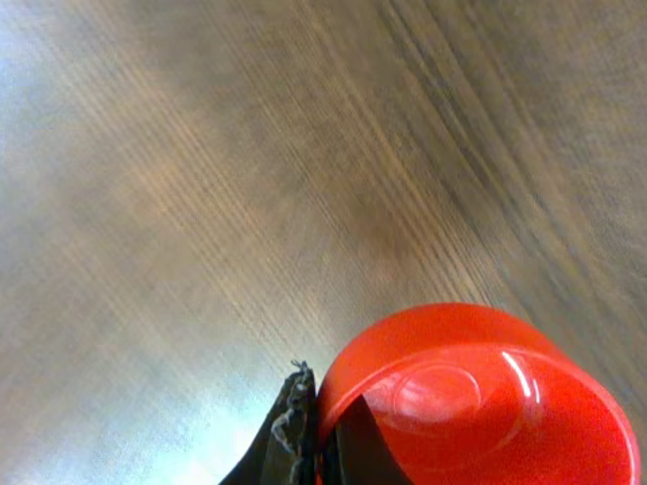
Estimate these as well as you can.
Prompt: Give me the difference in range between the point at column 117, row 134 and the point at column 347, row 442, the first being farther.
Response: Approx. 5.6 centimeters

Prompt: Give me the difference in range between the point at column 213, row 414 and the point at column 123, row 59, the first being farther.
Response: Approx. 2.8 centimeters

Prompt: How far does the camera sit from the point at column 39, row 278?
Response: Approx. 13.0 centimeters

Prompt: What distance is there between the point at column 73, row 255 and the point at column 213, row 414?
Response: Approx. 6.6 centimeters

